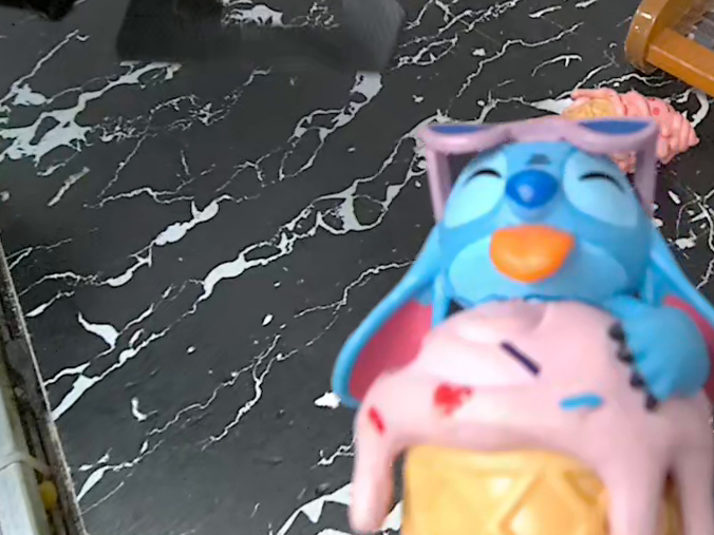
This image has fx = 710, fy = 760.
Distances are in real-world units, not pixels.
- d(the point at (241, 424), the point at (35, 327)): 101mm
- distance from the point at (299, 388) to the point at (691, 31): 240mm
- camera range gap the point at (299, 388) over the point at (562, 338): 222mm
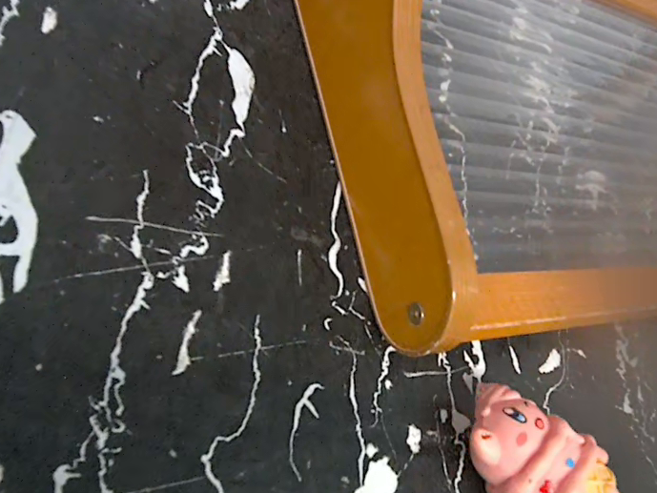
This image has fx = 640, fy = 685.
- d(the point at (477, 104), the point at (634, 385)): 136mm
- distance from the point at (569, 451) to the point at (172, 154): 144mm
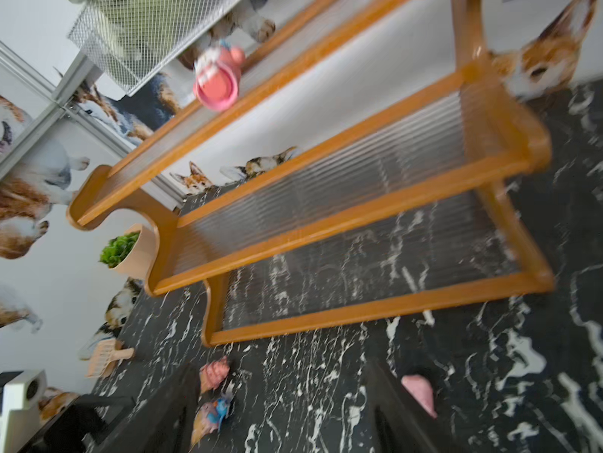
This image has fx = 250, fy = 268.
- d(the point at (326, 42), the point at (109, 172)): 372mm
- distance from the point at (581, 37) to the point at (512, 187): 213mm
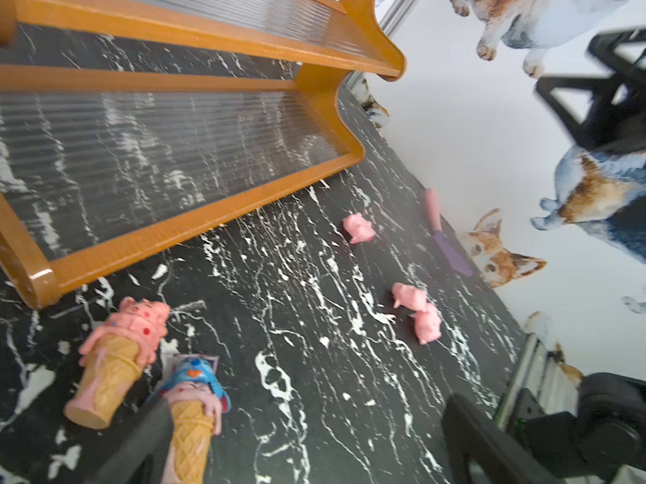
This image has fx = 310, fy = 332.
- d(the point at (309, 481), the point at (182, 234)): 207mm
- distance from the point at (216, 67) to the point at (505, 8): 594mm
